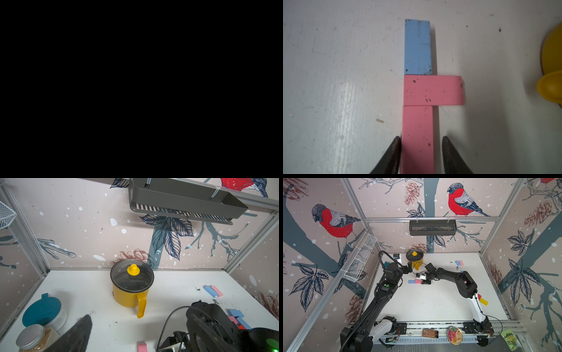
Operator: Depth estimate for the crosswise pink block at pixel <433, 90>, please.
A. 9cm
B. 17cm
Robot: A
Operator: I need to know which of pixel <461, 46> and the light blue block at pixel <417, 46> is farther from the camera.
A. the light blue block at pixel <417, 46>
B. pixel <461, 46>
Robot: B
Operator: Is it pixel <408, 154> or pixel <358, 56> that's closer to the camera?
A. pixel <408, 154>
B. pixel <358, 56>
Robot: A
Operator: In this picture, how far from the camera is pixel <508, 60>?
A. 20cm
B. 8cm
C. 5cm
D. 13cm
Robot: D
Operator: Find the depth of pixel <354, 164>.
A. 13cm
B. 9cm
Robot: B
